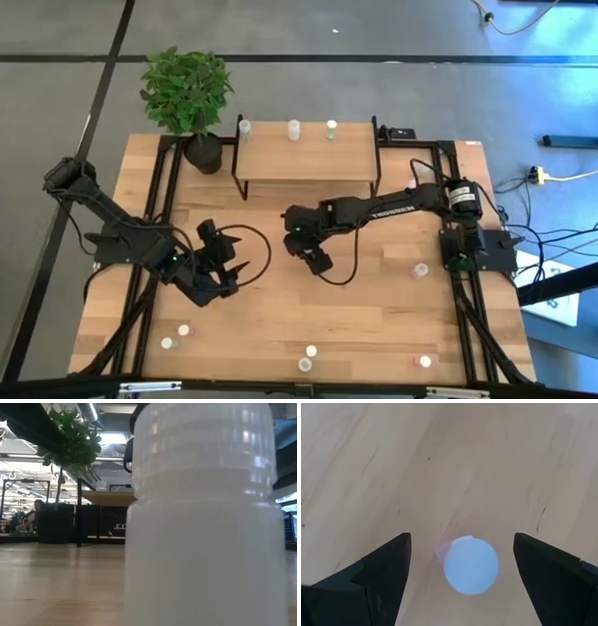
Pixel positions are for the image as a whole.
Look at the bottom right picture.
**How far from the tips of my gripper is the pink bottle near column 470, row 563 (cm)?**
That's about 1.2 cm.

